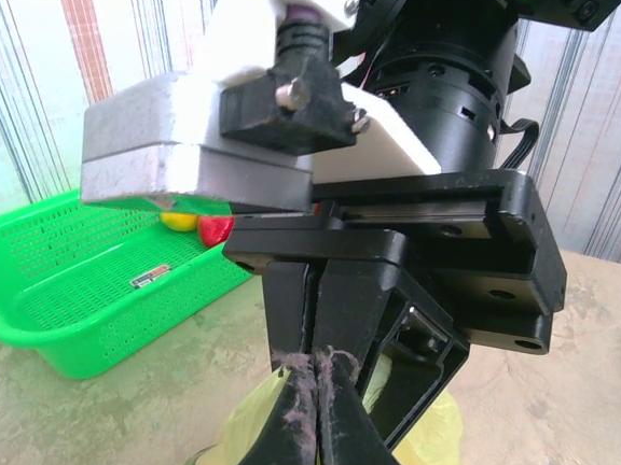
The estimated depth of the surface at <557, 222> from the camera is 0.677 metres.
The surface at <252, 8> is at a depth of 0.074 metres.
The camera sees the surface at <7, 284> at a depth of 0.502 metres.
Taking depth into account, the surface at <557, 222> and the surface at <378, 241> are 0.687 metres apart.
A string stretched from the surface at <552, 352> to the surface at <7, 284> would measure 0.639 metres.
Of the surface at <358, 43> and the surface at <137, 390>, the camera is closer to the surface at <358, 43>.
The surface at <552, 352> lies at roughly 0.459 metres from the camera.
